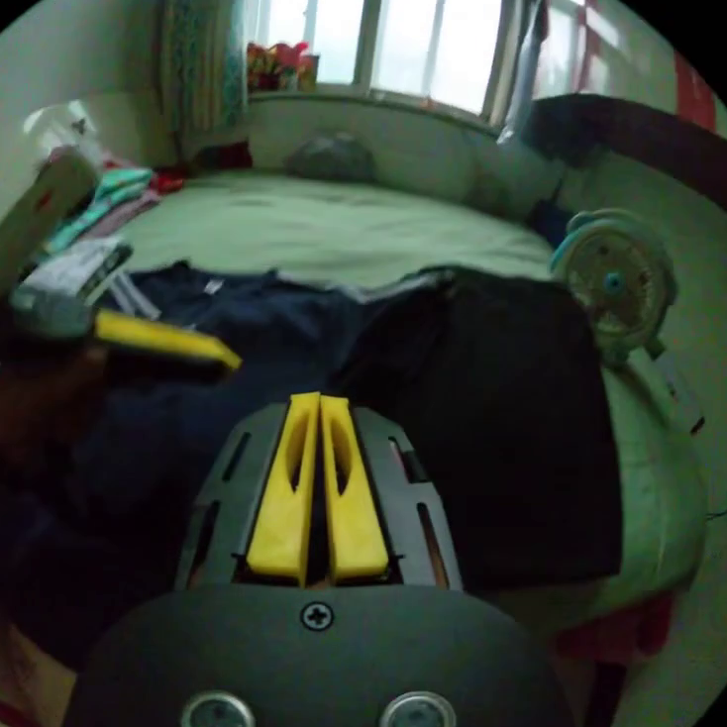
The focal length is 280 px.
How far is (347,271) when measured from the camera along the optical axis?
0.495 m

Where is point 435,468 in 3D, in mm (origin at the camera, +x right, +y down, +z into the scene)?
(51, 71, 181)

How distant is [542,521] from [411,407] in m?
0.139

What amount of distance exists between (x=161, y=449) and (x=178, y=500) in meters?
0.058

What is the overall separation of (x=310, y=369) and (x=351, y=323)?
0.275ft

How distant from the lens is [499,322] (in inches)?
11.52

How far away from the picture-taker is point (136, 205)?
0.687 meters

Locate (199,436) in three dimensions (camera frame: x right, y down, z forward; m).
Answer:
(-0.161, 0.068, 0.234)

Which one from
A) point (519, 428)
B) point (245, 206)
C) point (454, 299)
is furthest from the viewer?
point (245, 206)

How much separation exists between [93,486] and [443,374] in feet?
1.179

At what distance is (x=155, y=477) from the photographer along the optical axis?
0.638ft

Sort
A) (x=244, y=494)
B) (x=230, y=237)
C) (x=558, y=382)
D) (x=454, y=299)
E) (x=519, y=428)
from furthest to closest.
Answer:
(x=230, y=237), (x=454, y=299), (x=558, y=382), (x=519, y=428), (x=244, y=494)

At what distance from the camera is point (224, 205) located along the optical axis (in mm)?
749

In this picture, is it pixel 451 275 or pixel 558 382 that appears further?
pixel 451 275

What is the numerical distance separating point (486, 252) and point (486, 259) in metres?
0.075

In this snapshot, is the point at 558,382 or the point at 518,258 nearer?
the point at 558,382

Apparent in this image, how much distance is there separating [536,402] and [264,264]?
1.532 ft

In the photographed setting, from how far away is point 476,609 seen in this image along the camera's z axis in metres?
0.040

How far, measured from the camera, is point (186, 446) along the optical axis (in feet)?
0.733

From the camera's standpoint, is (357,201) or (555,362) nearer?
(555,362)

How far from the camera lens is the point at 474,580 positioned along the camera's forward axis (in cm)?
14.0

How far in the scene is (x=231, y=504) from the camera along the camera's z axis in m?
0.062

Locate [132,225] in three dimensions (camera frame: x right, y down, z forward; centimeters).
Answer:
(-70.7, -47.8, 63.7)
